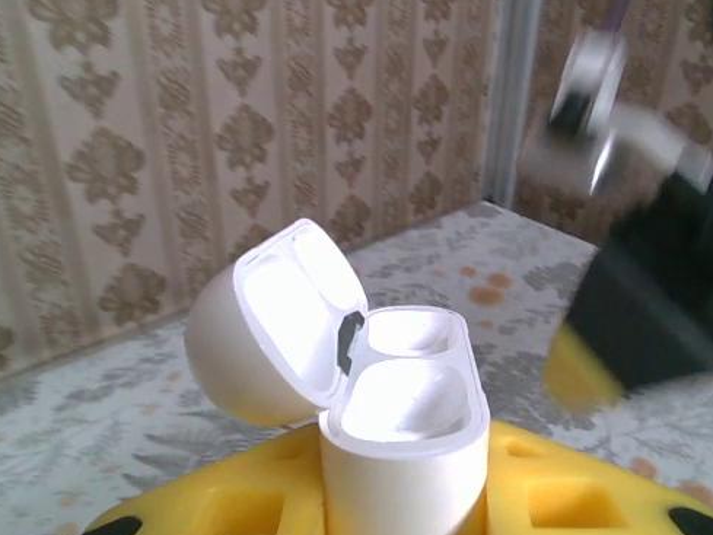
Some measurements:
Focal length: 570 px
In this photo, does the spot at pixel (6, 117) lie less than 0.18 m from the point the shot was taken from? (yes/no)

no

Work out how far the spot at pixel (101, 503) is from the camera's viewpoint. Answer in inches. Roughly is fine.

approximately 16 in

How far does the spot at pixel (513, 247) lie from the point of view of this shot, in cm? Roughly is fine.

approximately 73 cm

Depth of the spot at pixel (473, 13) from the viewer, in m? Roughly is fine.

approximately 0.74 m

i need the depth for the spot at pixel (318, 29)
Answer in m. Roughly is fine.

approximately 0.61 m

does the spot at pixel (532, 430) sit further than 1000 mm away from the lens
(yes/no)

no

